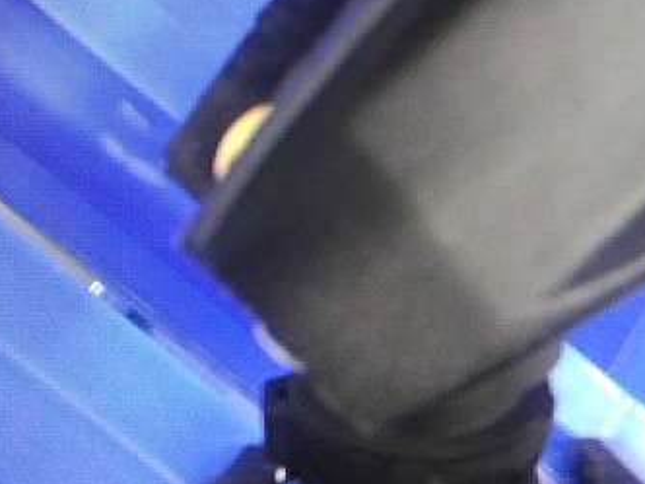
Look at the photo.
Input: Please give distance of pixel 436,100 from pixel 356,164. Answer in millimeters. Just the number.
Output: 8
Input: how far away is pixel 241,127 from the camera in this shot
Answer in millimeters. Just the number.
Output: 90
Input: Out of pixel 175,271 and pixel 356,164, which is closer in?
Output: pixel 356,164
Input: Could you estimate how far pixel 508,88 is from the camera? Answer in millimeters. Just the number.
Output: 71
